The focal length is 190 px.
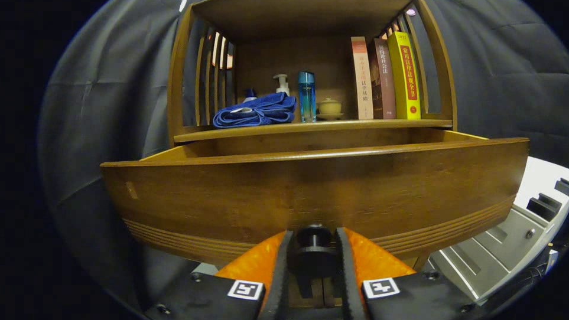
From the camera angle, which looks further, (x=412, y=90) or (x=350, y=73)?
(x=350, y=73)

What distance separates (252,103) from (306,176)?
42.6cm

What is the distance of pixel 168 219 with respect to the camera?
0.184 meters

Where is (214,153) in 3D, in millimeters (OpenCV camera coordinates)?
(-181, -17, 477)

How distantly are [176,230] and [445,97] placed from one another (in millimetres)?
541

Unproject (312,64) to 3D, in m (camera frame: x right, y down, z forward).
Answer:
(0.100, -0.439, 0.677)

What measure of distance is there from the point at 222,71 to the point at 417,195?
69.5cm

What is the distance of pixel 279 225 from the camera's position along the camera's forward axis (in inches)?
6.41

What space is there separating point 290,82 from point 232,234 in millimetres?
691

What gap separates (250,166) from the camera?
0.492ft

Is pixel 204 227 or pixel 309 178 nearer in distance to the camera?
pixel 309 178

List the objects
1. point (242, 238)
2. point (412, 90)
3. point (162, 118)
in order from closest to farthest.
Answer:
point (242, 238) → point (412, 90) → point (162, 118)

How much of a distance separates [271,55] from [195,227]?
0.768 meters

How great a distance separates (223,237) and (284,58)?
0.759 meters

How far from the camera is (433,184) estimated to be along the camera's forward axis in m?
0.135

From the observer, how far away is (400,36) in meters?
0.365

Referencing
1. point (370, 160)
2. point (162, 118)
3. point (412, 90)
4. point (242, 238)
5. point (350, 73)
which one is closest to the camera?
point (370, 160)

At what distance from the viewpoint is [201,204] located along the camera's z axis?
16.8 cm

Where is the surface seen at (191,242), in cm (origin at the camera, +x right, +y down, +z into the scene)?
(-11.3, 11.0, 18.8)

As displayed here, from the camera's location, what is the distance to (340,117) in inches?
25.07

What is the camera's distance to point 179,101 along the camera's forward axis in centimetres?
38.7

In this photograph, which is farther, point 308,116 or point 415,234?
point 308,116

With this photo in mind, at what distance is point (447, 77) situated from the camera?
26.1 centimetres
